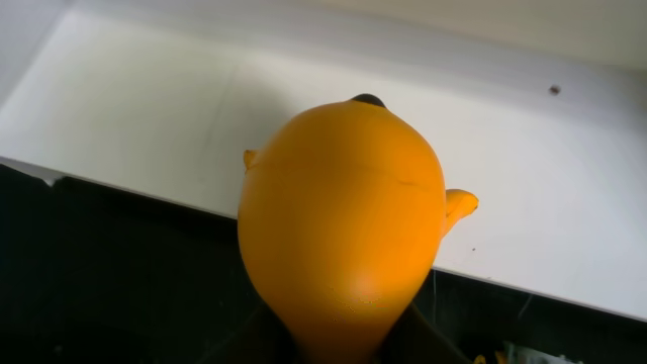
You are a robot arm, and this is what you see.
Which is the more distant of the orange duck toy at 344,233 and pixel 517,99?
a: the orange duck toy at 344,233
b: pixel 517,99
b
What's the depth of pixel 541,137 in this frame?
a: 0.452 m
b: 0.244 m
b
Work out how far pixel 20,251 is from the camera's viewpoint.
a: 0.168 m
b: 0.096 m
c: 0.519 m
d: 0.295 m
d
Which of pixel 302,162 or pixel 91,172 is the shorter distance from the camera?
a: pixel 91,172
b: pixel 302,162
b
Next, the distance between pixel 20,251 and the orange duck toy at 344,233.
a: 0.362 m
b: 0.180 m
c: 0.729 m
a
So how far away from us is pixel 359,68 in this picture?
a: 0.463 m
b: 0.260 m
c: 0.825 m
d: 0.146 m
b
